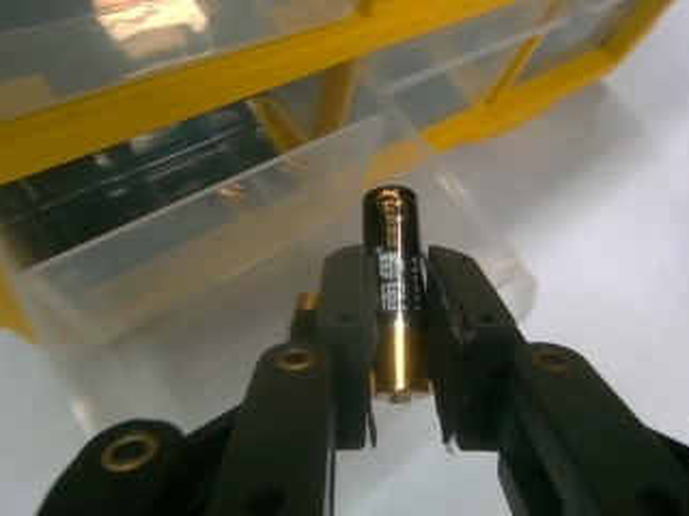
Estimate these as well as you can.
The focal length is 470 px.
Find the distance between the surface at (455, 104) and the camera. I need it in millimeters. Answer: 254 mm.
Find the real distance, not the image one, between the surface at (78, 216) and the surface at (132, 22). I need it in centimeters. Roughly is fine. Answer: 13 cm.
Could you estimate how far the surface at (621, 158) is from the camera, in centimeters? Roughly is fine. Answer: 32 cm.
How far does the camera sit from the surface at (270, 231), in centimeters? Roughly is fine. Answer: 19 cm.
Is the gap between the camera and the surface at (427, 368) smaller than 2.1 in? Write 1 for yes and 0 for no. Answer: 0
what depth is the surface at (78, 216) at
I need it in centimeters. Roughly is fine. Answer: 21 cm.
